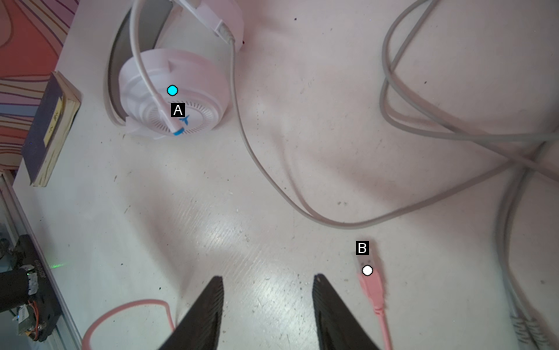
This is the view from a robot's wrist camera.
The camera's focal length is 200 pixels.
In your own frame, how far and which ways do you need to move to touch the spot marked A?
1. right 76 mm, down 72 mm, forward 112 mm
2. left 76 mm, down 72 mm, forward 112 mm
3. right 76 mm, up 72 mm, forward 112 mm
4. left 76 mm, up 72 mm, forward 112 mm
4.
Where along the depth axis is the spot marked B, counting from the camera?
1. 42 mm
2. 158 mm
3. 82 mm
2.
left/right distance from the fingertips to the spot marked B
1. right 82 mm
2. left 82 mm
1.
